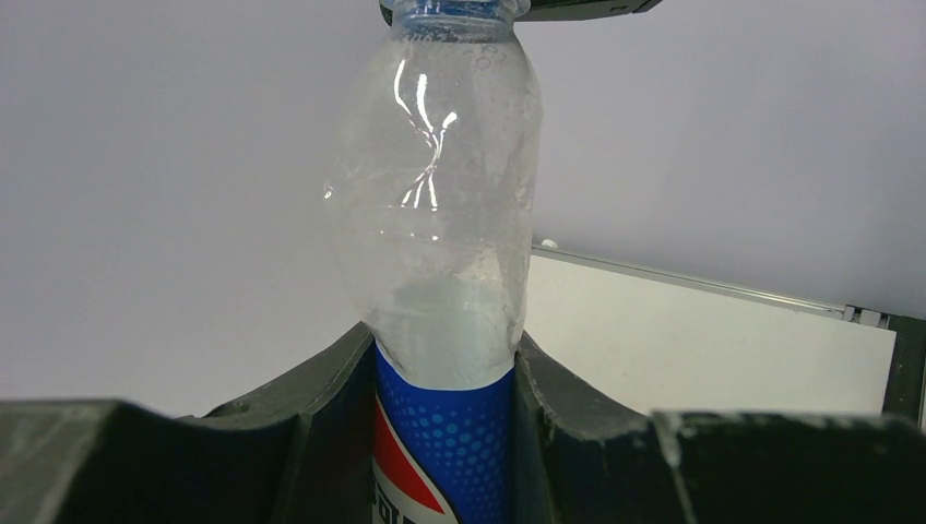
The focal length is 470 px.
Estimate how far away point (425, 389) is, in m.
0.087
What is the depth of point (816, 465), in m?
0.032
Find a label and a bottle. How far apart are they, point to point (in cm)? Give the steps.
Label: pixel (441, 468), depth ≈ 9.2 cm
Bottle: pixel (429, 190), depth ≈ 8.6 cm
Gap in the image plane ≈ 5.3 cm
Depth gap = 9.2 - 8.6 = 0.6 cm
Straight-line distance = √(gap in the image plane² + depth gap²) = √(5.3² + 0.6²) = 5.3 cm
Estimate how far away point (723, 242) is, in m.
0.791
